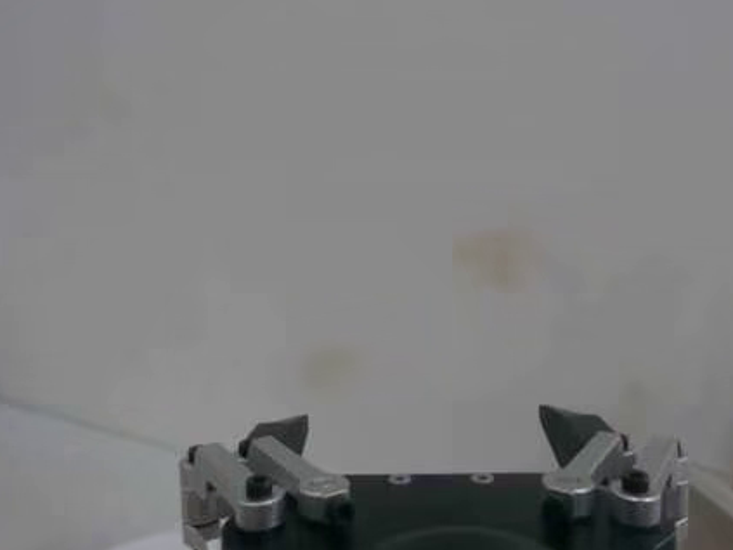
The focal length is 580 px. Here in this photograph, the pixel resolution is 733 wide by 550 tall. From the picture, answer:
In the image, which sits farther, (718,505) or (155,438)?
(155,438)

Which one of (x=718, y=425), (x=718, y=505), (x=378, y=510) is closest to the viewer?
(x=378, y=510)

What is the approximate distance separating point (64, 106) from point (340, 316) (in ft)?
1.216

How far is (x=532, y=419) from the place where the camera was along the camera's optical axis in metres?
0.639

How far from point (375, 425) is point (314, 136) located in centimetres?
32.8

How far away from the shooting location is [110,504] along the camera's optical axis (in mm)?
527

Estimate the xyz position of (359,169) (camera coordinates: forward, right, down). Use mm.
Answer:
(619, -7, -113)

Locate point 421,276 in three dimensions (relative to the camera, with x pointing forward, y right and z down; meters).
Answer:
(0.629, 0.061, 0.002)

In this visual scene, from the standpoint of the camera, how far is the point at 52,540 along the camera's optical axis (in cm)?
45.6

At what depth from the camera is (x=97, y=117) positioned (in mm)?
634

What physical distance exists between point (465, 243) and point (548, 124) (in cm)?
15.3

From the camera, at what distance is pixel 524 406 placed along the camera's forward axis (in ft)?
2.096

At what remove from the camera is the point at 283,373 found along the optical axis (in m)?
0.654

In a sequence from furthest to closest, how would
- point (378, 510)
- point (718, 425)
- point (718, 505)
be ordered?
point (718, 425) > point (718, 505) > point (378, 510)

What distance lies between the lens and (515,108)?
598 mm

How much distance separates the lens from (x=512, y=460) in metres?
0.649

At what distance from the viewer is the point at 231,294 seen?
0.645 metres

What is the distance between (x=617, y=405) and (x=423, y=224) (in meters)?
0.299

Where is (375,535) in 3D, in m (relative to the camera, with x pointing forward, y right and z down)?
(0.140, 0.002, 0.064)

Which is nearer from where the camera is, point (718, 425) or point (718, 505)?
point (718, 505)

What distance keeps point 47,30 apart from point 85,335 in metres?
0.326

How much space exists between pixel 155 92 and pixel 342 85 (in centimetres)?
19.8
